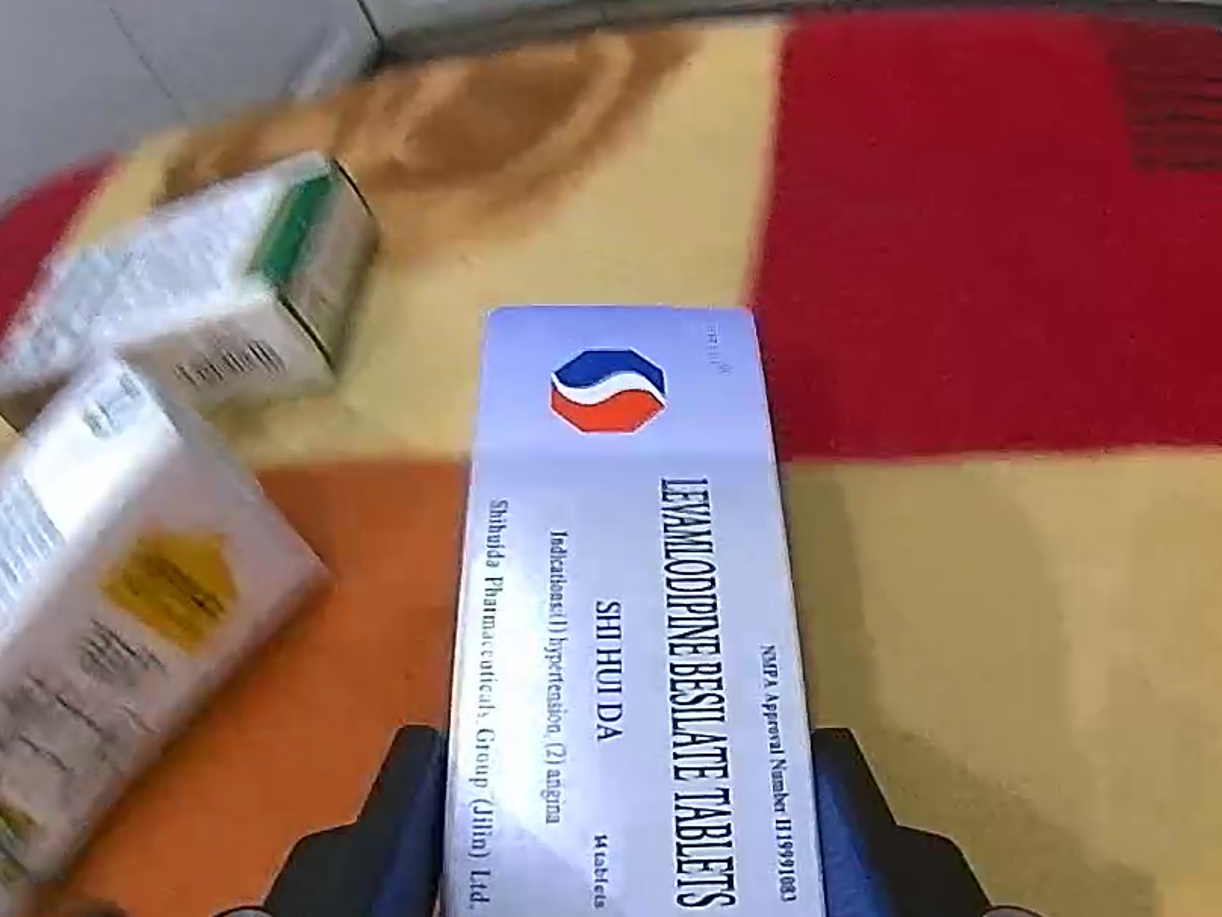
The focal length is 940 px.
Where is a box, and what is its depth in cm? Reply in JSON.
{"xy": [637, 910], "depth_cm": 9.5}
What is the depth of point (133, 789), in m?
0.16
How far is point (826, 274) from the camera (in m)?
0.18
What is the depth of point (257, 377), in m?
0.20
